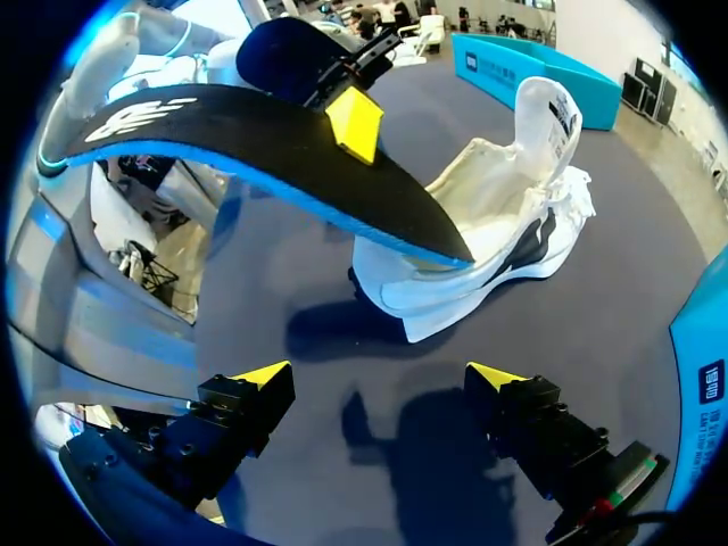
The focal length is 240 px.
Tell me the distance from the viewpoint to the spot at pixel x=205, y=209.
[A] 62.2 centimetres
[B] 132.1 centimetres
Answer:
[B] 132.1 centimetres
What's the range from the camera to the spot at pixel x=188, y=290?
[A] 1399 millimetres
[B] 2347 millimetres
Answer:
[A] 1399 millimetres
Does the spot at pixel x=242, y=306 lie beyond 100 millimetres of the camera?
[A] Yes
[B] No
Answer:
[A] Yes
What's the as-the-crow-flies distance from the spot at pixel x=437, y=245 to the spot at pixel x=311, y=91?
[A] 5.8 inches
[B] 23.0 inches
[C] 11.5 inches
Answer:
[A] 5.8 inches
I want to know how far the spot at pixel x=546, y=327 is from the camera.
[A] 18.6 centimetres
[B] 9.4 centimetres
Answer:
[A] 18.6 centimetres
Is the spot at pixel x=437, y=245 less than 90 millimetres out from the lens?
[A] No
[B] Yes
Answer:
[A] No
